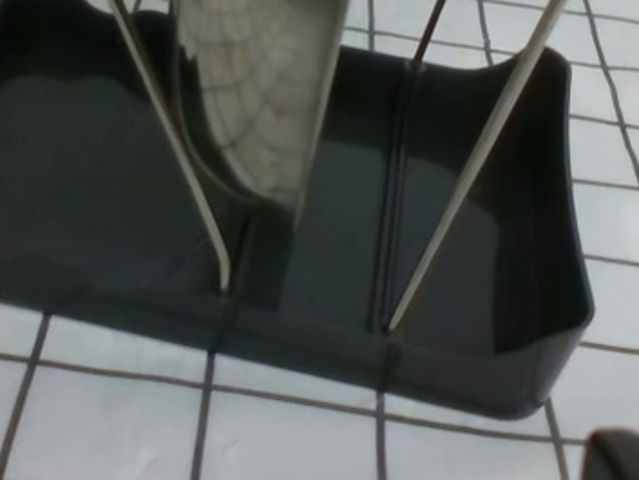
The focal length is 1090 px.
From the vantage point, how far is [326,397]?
0.315 metres

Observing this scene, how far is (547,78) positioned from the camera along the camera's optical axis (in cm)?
40.2

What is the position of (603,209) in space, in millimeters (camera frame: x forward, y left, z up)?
(399, -100, 11)

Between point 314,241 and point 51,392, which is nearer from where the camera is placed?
point 51,392

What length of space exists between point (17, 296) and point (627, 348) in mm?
186

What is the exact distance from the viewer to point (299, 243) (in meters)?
0.360

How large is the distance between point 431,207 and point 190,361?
114 millimetres

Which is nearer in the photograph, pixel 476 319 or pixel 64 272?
pixel 64 272

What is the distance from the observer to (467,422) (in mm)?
318

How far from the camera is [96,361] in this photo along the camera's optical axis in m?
0.308

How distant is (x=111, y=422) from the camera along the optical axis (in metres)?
0.294

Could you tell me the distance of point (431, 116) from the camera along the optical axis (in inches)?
16.29

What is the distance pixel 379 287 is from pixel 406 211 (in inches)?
1.57

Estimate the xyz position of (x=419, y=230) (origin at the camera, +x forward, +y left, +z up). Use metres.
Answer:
(0.376, -0.034, 0.003)

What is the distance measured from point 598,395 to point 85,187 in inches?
6.80

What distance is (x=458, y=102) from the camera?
0.411m

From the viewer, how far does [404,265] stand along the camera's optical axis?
0.363 m

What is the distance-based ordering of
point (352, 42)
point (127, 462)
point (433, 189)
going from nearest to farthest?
1. point (127, 462)
2. point (433, 189)
3. point (352, 42)

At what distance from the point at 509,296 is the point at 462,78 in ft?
0.302

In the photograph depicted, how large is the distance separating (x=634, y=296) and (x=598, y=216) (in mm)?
37

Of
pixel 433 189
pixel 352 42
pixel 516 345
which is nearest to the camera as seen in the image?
pixel 516 345

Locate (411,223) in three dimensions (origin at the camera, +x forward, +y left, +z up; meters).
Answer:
(0.378, -0.031, 0.006)
